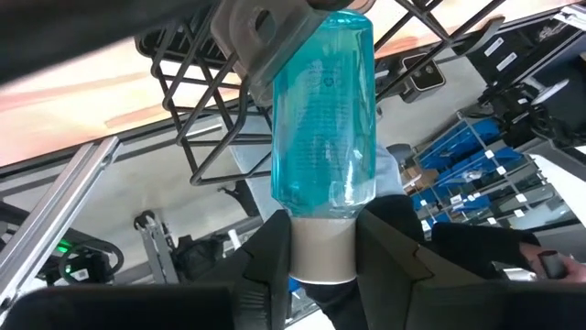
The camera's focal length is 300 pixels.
Find the depth of the surface at (533, 37).
around 59.0 centimetres

i need the depth for the surface at (19, 100)
around 17.6 centimetres

Out of the surface at (284, 219) and the surface at (415, 258), which one is the farther away?
the surface at (284, 219)

Depth of the surface at (41, 209) from the viewer?
around 21.1 centimetres

Give me the range from the camera to the surface at (533, 38).
around 59.0 centimetres

The surface at (33, 244) is how far from the camera?
around 20.1 centimetres

